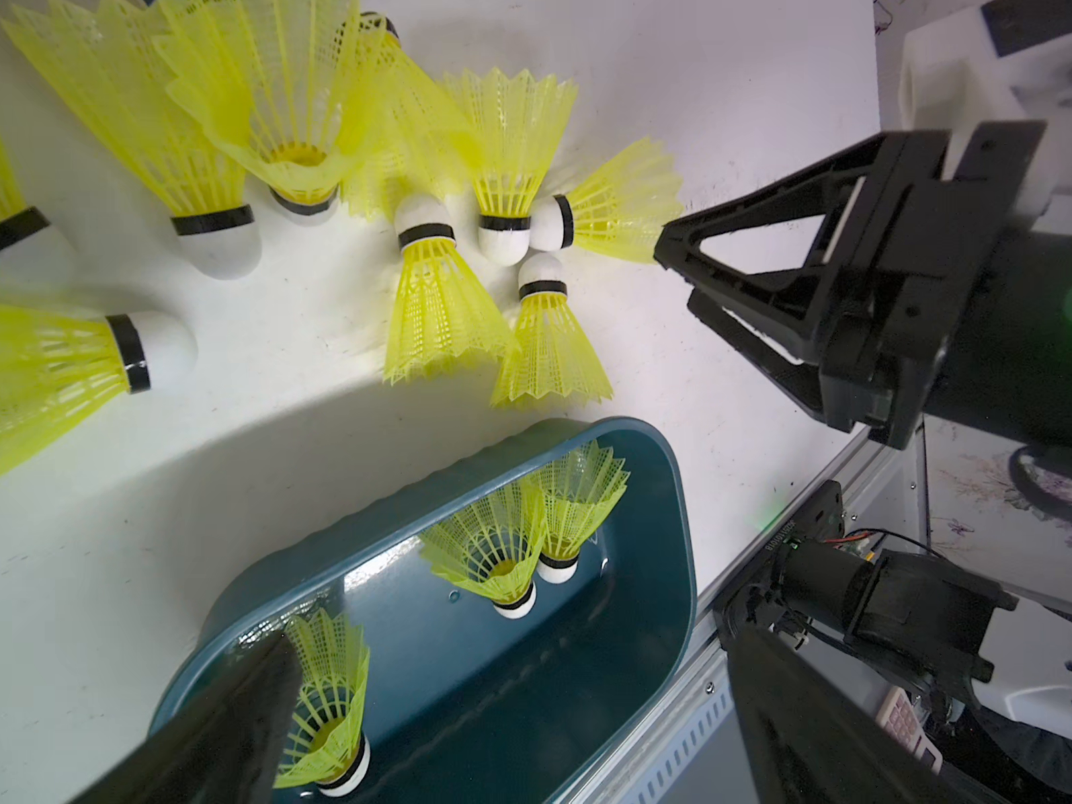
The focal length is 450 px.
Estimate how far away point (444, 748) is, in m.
0.250
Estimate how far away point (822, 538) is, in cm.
45.7
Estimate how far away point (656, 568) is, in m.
0.284
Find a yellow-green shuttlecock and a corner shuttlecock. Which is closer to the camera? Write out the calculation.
Yellow-green shuttlecock: at (611, 217), depth ~ 24.6 cm
Corner shuttlecock: at (552, 365), depth ~ 21.8 cm
Comparison: 21.8 < 24.6
Closer to the camera: corner shuttlecock
